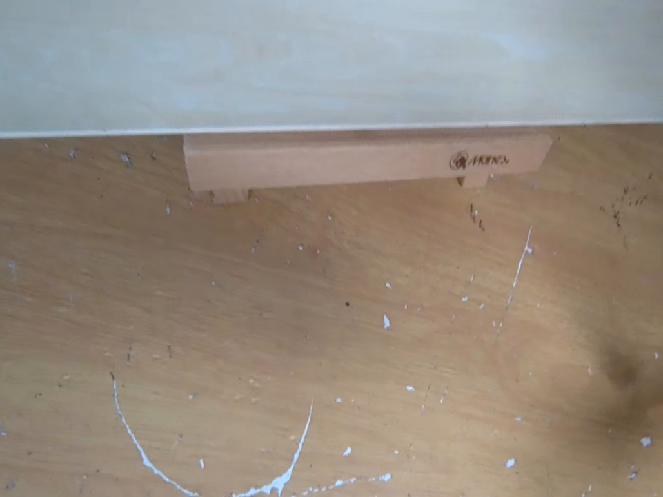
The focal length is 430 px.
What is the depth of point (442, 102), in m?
0.225
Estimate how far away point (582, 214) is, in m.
0.315
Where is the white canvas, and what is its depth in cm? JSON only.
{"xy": [275, 13], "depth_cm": 17.0}
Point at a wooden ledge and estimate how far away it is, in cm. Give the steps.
Pixel: (361, 162)
Edge pixels: (185, 168), (544, 159)
Size in pixels = √((544 − 185)² + (168 − 159)²) = 359 px
True size ≈ 19.0 cm
Depth = focal length × true size ÷ size in pixels = 430 × 19.0 ÷ 359 = 22.8 cm
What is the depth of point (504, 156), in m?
0.240
